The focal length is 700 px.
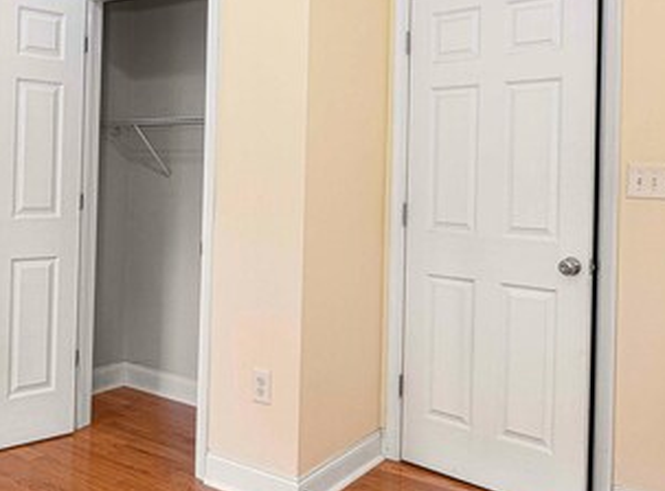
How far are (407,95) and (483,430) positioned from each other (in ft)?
4.61

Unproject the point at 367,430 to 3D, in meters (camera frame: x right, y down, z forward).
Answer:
(0.13, 0.78, 3.09)

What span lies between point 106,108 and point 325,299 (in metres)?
1.99

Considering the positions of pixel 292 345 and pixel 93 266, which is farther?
pixel 93 266

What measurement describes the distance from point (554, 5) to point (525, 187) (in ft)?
2.27

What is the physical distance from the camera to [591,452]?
2789mm

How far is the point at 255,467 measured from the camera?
2.67 meters

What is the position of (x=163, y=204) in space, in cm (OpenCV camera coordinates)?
(-97, -24, 390)

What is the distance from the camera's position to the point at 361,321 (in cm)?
301

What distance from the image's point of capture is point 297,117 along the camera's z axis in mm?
2537

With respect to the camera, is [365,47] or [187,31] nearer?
[365,47]

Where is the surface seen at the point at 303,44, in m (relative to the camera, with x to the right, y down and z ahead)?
(-0.11, -0.74, 2.50)

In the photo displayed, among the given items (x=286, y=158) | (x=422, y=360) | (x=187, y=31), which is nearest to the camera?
(x=286, y=158)

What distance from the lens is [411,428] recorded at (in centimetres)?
313

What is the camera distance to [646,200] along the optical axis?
2651 millimetres

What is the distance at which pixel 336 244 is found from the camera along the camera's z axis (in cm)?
277

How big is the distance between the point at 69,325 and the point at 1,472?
2.25 feet

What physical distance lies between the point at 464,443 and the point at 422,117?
53.1 inches

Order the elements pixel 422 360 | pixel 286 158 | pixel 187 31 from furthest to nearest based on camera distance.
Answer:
pixel 187 31
pixel 422 360
pixel 286 158

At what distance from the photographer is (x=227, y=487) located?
2732 mm

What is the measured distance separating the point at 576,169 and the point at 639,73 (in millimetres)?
401

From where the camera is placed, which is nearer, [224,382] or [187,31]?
[224,382]

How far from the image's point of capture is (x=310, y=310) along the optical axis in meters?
2.63
